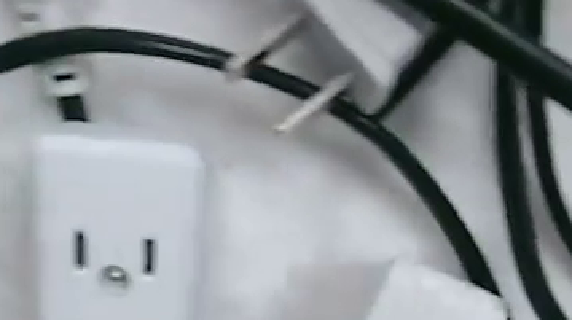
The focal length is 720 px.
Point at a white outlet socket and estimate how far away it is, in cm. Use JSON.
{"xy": [120, 212], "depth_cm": 13.2}
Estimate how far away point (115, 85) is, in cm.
14.1
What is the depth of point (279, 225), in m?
0.144
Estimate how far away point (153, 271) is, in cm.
13.4
